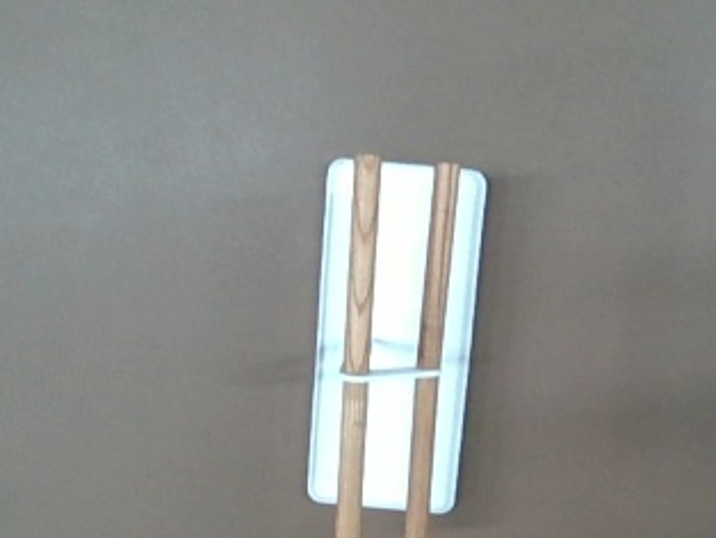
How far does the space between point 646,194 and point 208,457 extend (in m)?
0.357

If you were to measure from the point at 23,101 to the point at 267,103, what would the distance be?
164mm

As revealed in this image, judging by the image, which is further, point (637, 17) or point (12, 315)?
point (12, 315)

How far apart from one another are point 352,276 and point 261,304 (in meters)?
0.152

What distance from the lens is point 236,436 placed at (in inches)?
24.92

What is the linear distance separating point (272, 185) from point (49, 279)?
0.171 metres

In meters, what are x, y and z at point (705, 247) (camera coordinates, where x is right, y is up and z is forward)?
(0.237, 0.015, 0.592)

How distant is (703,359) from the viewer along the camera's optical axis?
59.7cm

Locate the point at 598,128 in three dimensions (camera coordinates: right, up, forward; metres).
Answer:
(0.160, 0.092, 0.593)

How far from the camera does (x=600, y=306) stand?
1.974 feet

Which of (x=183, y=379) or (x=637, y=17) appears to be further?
(x=183, y=379)

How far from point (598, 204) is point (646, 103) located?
0.234 feet

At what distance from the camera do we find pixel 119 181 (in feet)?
2.053

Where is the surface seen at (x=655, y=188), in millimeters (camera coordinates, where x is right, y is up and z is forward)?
(200, 54, 592)

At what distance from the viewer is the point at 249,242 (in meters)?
0.621

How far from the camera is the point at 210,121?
0.617 meters

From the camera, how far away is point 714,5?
0.580 metres

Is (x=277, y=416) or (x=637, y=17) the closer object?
(x=637, y=17)

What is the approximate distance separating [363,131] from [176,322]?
0.185 meters

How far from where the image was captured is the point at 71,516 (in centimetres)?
64.9

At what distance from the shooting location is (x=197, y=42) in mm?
613
